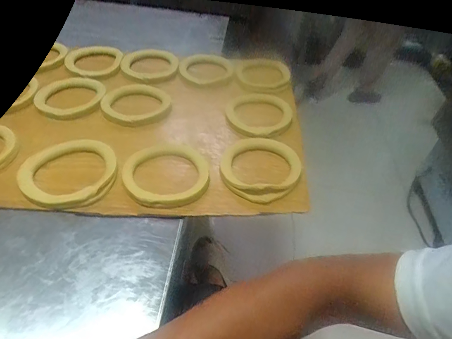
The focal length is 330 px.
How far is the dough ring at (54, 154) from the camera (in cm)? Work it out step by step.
Endpoints: (18, 187), (117, 163)
Real size: about 17.3 cm
Size in the image = sqrt((117 - 18)^2 + (187 - 163)^2) = 102 px
Distance from the camera = focal length * real size / size in the image = 330 * 17.3 / 102 = 56.0 cm
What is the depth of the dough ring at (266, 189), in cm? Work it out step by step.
Endpoints: (219, 169), (302, 169)
Real size: about 15.3 cm
Size in the image = 302 - 219 = 83 px
Distance from the camera = focal length * real size / size in the image = 330 * 15.3 / 83 = 60.8 cm
